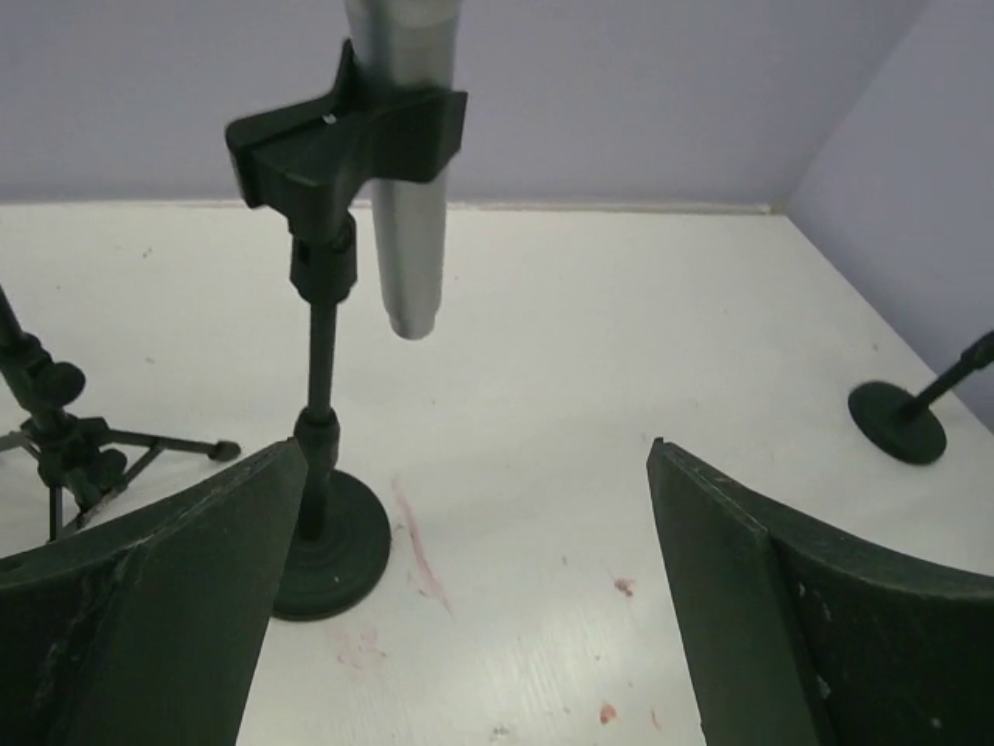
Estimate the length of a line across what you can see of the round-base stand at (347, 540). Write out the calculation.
Physical size ≈ 9.8 cm
Edge pixels: (299, 621), (375, 494)
Apparent size = sqrt((375 - 299)^2 + (621 - 494)^2) = 148 px
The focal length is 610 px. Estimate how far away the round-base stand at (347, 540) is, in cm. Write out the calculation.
Distance from the camera = focal length * physical size / apparent size = 610 * 9.8 / 148 = 40.4 cm
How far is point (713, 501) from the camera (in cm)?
10.5
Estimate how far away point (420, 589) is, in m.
0.42
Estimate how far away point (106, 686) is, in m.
0.07
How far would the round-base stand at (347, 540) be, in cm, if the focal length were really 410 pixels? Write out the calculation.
Distance from the camera = focal length * physical size / apparent size = 410 * 9.8 / 148 = 27.1 cm
